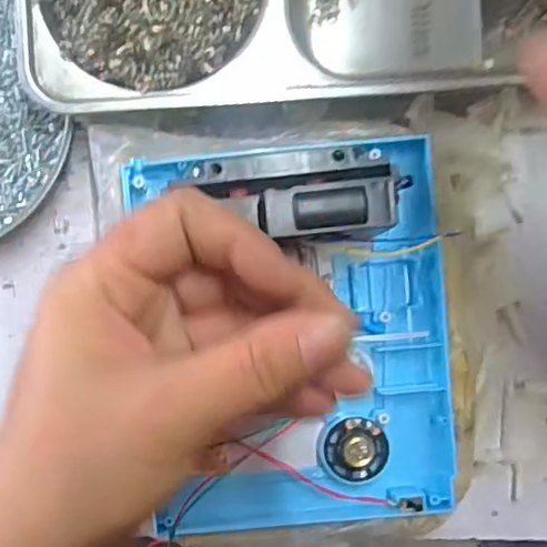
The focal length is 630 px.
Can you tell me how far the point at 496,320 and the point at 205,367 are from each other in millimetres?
199

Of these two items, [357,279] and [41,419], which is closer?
[41,419]

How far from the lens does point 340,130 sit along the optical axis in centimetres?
29.9

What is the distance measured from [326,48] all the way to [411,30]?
1.66 inches

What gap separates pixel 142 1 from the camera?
0.274m

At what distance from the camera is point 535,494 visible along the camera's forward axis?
0.328 metres

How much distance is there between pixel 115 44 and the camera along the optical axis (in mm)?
276

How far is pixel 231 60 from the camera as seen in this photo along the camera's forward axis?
0.287 m

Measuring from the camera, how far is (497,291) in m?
0.327

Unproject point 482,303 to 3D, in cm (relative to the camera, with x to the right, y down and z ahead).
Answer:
(9.7, 1.6, 31.8)

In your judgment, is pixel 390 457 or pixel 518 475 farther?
pixel 518 475

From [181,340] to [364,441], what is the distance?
0.382 feet

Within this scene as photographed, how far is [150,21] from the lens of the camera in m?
0.275

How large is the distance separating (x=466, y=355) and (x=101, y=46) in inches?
8.13

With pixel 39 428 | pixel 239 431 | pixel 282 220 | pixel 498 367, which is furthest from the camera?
pixel 498 367

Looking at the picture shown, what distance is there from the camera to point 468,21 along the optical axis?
1.097 feet

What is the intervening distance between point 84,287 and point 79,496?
0.058 m

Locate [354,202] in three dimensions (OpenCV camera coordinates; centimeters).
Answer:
(2.9, -2.6, 25.2)

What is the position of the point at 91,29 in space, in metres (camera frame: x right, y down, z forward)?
(-0.079, -0.103, 0.274)

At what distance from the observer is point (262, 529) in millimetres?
271

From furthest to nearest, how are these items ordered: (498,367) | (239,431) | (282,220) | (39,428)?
(498,367)
(239,431)
(282,220)
(39,428)

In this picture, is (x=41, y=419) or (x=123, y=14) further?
(x=123, y=14)
